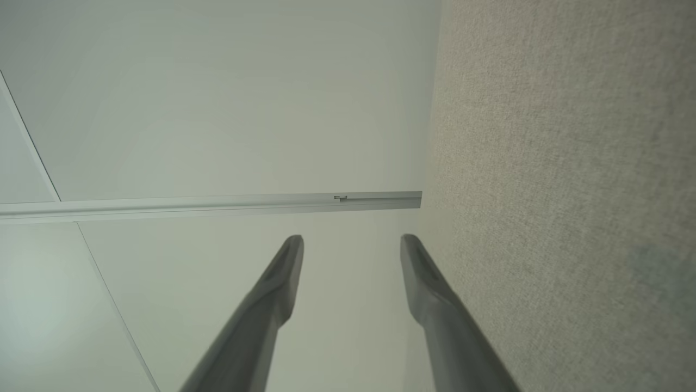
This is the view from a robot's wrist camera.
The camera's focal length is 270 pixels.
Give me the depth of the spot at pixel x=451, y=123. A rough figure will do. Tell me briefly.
About 0.28 m.
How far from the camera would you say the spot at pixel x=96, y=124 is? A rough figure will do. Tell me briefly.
0.62 m.
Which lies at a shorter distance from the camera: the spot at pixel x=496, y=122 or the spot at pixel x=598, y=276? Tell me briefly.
the spot at pixel x=598, y=276
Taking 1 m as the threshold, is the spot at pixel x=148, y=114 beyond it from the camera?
no
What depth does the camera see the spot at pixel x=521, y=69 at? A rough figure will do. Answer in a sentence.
It's 0.17 m away.
